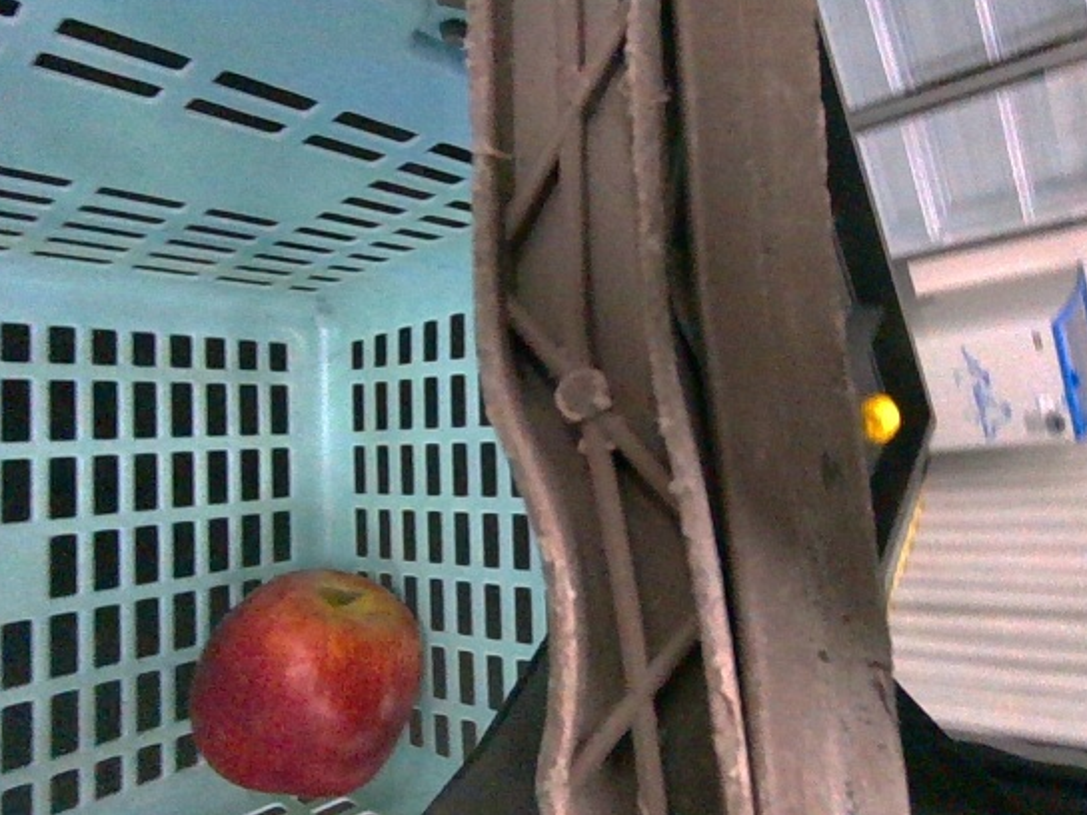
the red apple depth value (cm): 28.0
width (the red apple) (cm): 8.0
